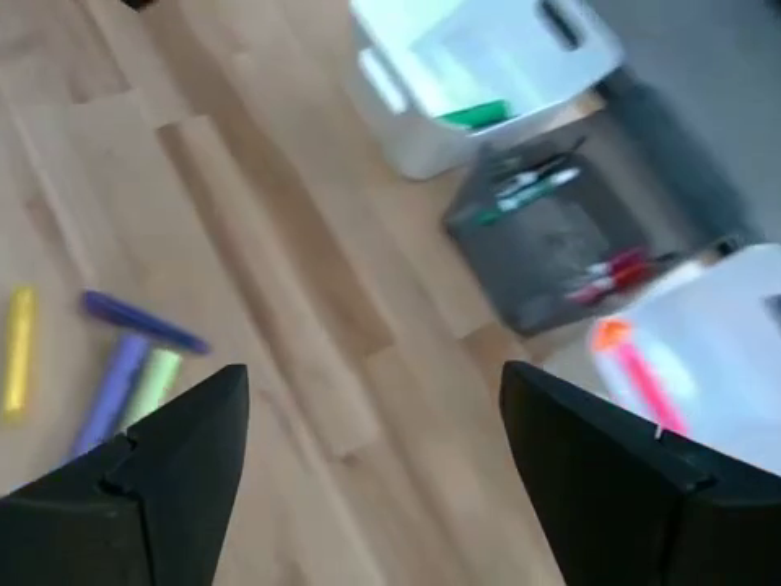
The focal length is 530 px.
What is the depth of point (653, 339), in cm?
42.4
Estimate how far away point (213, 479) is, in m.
0.083
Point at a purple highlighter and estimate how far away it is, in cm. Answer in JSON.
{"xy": [132, 347], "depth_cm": 33.0}
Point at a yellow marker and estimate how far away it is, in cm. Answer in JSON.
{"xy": [23, 298], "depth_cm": 33.1}
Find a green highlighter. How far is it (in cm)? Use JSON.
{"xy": [161, 368], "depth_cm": 32.8}
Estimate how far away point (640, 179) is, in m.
0.458
